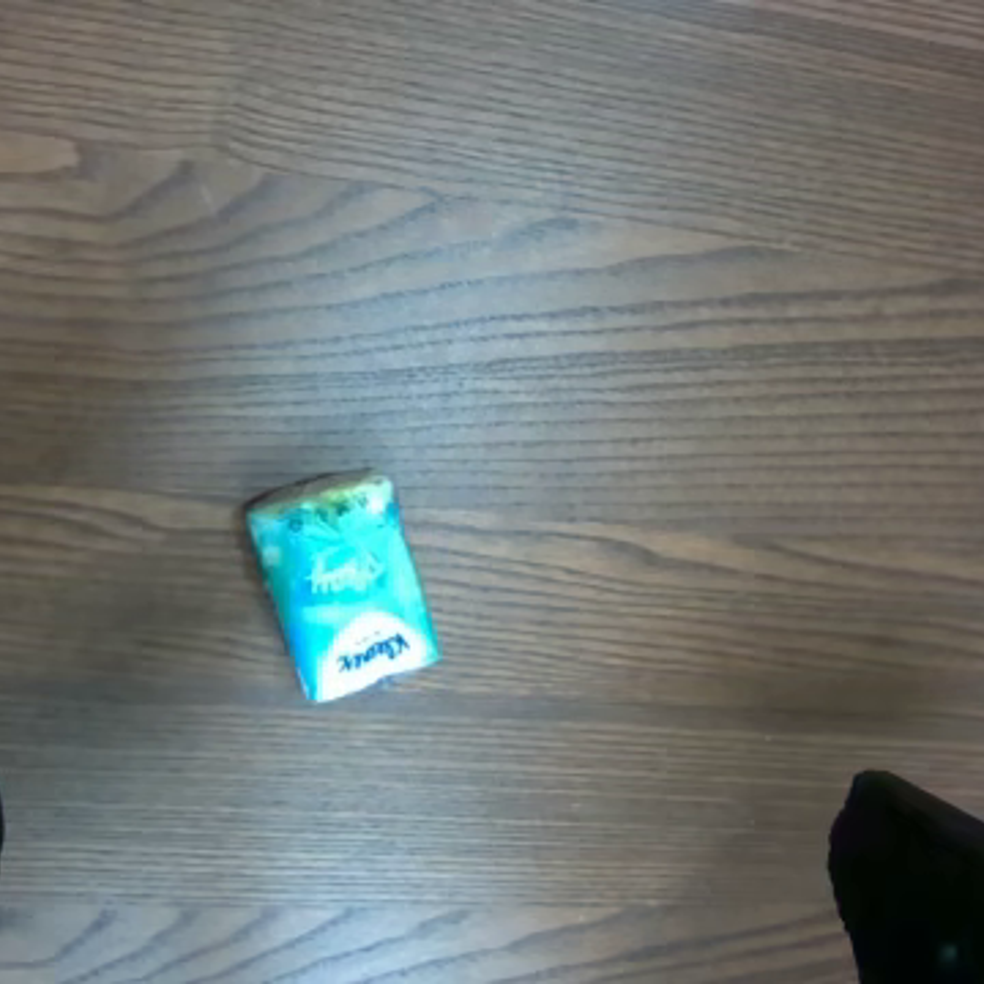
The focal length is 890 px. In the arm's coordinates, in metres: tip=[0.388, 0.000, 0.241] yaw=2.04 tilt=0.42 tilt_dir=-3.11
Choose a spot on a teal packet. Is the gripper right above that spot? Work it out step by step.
Teal packet: pixel (323, 523)
Where the gripper would land: (288, 546)
Gap right in the picture ~ 0.012 m
Gap up in the picture ~ 0.008 m
Picture right, in the arm's axes = (cos(yaw), sin(yaw)) = (cos(2.04), sin(2.04)) = (-0.452, 0.892)
Picture up, in the arm's axes = (-sin(yaw), cos(yaw)) = (-0.892, -0.452)
Move = gap right * picture right + gap up * picture up = 0.012 * (-0.452, 0.892) + 0.008 * (-0.892, -0.452) = (-0.013, 0.007) m
New position = tip + move = (0.388, 0.000) + (-0.013, 0.007) = (0.375, 0.007) m
Distance to move = sqrt((-0.013)**2 + 0.007**2) = 0.015 m
Lined up (within 0.02 m)? 0.015 < 0.02, so yes
